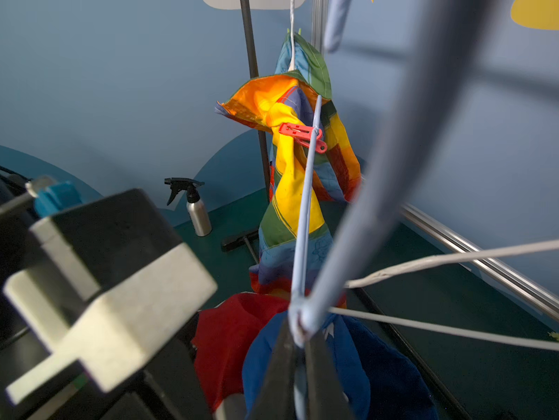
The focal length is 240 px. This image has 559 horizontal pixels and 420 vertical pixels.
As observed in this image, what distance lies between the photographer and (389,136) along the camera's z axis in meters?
0.059

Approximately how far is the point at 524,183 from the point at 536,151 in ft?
0.211

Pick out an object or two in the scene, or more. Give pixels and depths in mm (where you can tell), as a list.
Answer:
- red clothespin (304, 137): 240 mm
- white hanger (361, 225)

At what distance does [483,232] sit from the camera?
0.538m

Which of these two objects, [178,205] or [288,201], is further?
[178,205]

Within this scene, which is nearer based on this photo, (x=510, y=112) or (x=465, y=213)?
(x=510, y=112)

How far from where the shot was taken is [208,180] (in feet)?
2.561

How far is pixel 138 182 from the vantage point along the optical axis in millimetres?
679

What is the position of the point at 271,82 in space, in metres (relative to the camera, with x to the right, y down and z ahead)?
(-0.008, -0.140, 0.270)

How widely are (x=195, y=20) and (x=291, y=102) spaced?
49.6 cm

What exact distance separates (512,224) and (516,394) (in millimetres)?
299

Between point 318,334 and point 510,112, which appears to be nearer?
point 318,334

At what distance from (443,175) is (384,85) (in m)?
0.272

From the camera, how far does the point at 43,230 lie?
0.078 m

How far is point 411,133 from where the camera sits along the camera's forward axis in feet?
0.187

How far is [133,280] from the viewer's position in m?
0.082

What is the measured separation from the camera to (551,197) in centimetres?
41.0

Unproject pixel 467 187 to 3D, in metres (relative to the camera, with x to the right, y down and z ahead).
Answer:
(0.449, -0.050, 0.530)
